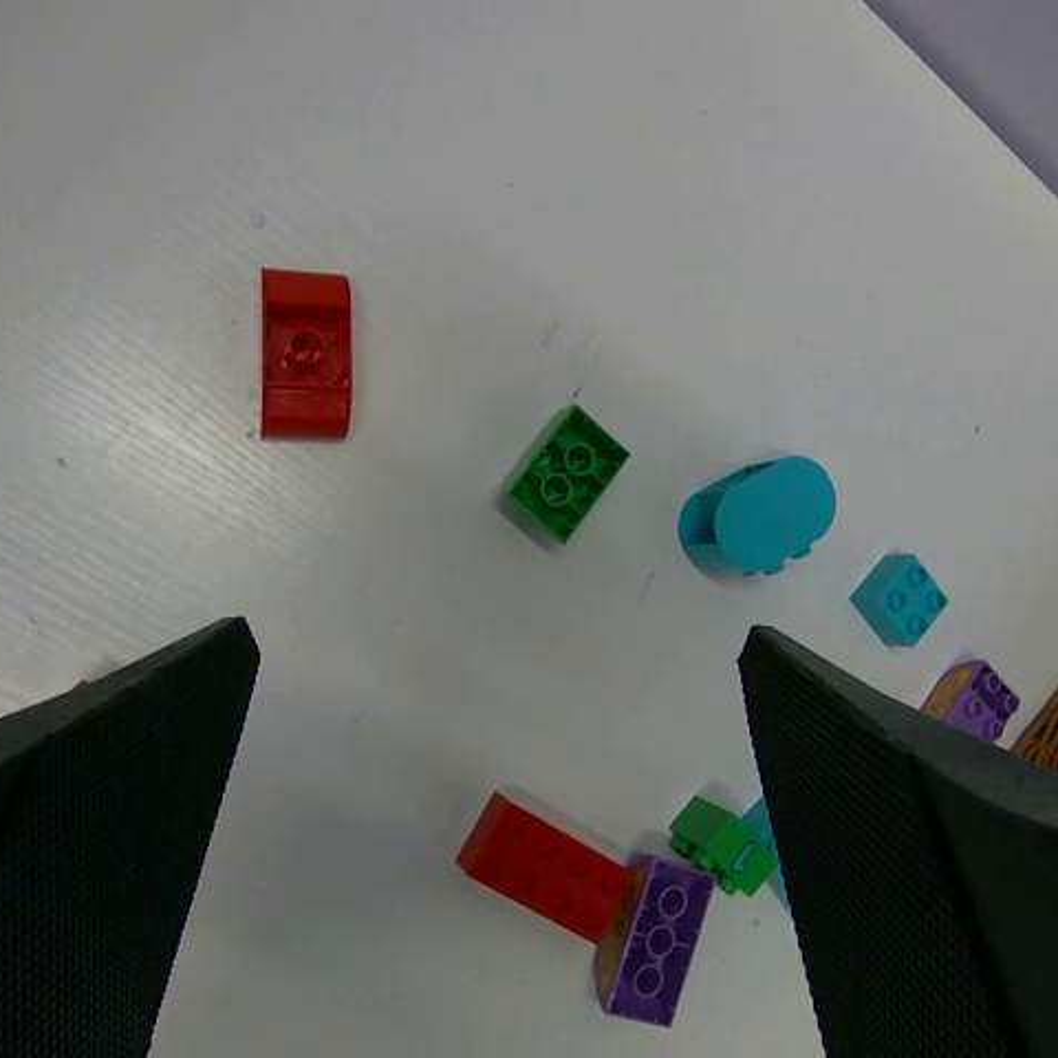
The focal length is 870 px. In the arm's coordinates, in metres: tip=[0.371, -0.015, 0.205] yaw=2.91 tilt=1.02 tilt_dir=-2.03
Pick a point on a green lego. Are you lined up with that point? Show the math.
Green lego: pixel (719, 843)
Where the gripper would land if lowered straight down: (342, 624)
Gap right in the picture ≈ 0.150 m
Gap up in the picture ≈ -0.087 m
Picture right, in the arm's axes = (cos(yaw), sin(yaw)) = (cos(2.91), sin(2.91)) = (-0.973, 0.230)
Picture up, in the arm's axes = (-sin(yaw), cos(yaw)) = (-0.230, -0.973)
Move = gap right × picture right + gap up × picture up = 0.150 × (-0.973, 0.230) + (-0.087) × (-0.230, -0.973) = (-0.126, 0.119) m
Goal = tip + move = (0.371, -0.015) + (-0.126, 0.119) = (0.245, 0.104) m
Distance to move = √((-0.126)² + 0.119²) = 0.173 m
Lined up (within 0.02 m)? 0.173 ≥ 0.02, so no
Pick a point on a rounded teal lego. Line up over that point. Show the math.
Rounded teal lego: pixel (759, 514)
Where the gripper would land if lowered straight down: (342, 624)
Gap right in the picture ≈ 0.164 m
Gap up in the picture ≈ 0.047 m
Picture right, in the arm's axes = (cos(yaw), sin(yaw)) = (cos(2.91), sin(2.91)) = (-0.973, 0.230)
Picture up, in the arm's axes = (-sin(yaw), cos(yaw)) = (-0.230, -0.973)
Move = gap right × picture right + gap up × picture up = 0.164 × (-0.973, 0.230) + 0.047 × (-0.230, -0.973) = (-0.170, -0.008) m
Goal = tip + move = (0.371, -0.015) + (-0.170, -0.008) = (0.201, -0.023) m
Distance to move = √((-0.170)² + (-0.008)²) = 0.170 m
Lined up already (within 0.02 m)? 0.170 ≥ 0.02, so no
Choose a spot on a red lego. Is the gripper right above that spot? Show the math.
Red lego: pixel (547, 865)
Where the gripper would land if lowered straight down: (342, 624)
Gap right in the picture ≈ 0.079 m
Gap up in the picture ≈ -0.092 m
Picture right, in the arm's axes = (cos(yaw), sin(yaw)) = (cos(2.91), sin(2.91)) = (-0.973, 0.230)
Picture up, in the arm's axes = (-sin(yaw), cos(yaw)) = (-0.230, -0.973)
Move = gap right × picture right + gap up × picture up = 0.079 × (-0.973, 0.230) + (-0.092) × (-0.230, -0.973) = (-0.056, 0.108) m
Goal = tip + move = (0.371, -0.015) + (-0.056, 0.108) = (0.315, 0.093) m
Distance to move = √((-0.056)² + 0.108²) = 0.122 m
Lined up (within 0.02 m)? 0.122 ≥ 0.02, so no
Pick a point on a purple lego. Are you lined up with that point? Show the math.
Purple lego: pixel (655, 937)
Where the gripper would land if lowered straight down: (342, 624)
Gap right in the picture ≈ 0.127 m
Gap up in the picture ≈ -0.125 m
Picture right, in the arm's axes = (cos(yaw), sin(yaw)) = (cos(2.91), sin(2.91)) = (-0.973, 0.230)
Picture up, in the arm's axes = (-sin(yaw), cos(yaw)) = (-0.230, -0.973)
Move = gap right × picture right + gap up × picture up = 0.127 × (-0.973, 0.230) + (-0.125) × (-0.230, -0.973) = (-0.095, 0.151) m
Goal = tip + move = (0.371, -0.015) + (-0.095, 0.151) = (0.276, 0.136) m
Distance to move = √((-0.095)² + 0.151²) = 0.178 m
Lined up (within 0.02 m)? 0.178 ≥ 0.02, so no
